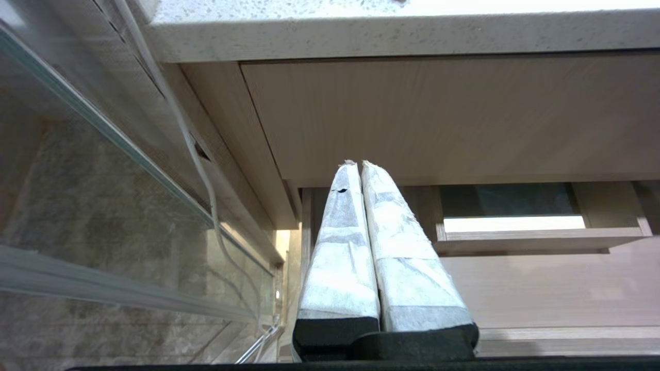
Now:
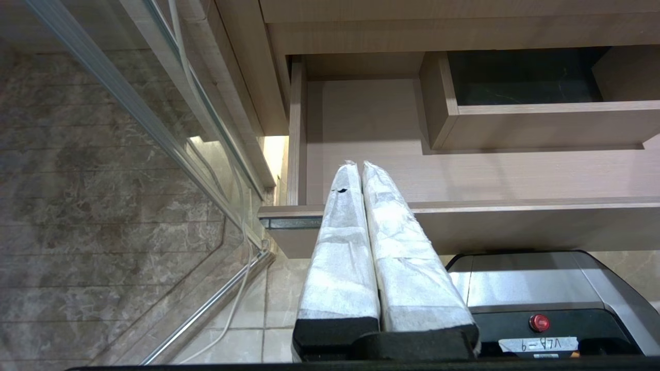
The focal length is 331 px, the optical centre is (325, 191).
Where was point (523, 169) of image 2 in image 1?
[504, 273]
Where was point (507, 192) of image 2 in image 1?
[489, 296]
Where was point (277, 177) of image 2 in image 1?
[285, 252]
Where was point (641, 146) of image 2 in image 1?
[607, 251]
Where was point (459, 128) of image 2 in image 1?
[448, 244]
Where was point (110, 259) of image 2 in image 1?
[137, 330]
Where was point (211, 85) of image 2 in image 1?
[238, 225]
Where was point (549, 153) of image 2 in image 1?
[528, 258]
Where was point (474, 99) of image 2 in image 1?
[465, 199]
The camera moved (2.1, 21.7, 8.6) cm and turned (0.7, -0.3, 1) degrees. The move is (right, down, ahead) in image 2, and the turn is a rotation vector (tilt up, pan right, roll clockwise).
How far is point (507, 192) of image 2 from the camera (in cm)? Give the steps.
In image 1: (489, 296)
Lens distortion: small
Without the rotation = (489, 296) rotated by (-0.7, 0.3, -1) degrees = (494, 298)
Parallax in y = 298 - 192 = 106 px
Pixels from centre = 298 - 191 = 107 px
Depth = (focal length · move down - pixels from centre · move ahead) / parallax = (331 · 21.7 - 107 · 8.6) / 106 = (7182.7 - 920.2) / 106 = 6262.5 / 106 = 59.1 cm
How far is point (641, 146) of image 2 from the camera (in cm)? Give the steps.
In image 1: (607, 251)
Lens distortion: too large to triangulate
Estimated depth ≈ 61.9 cm
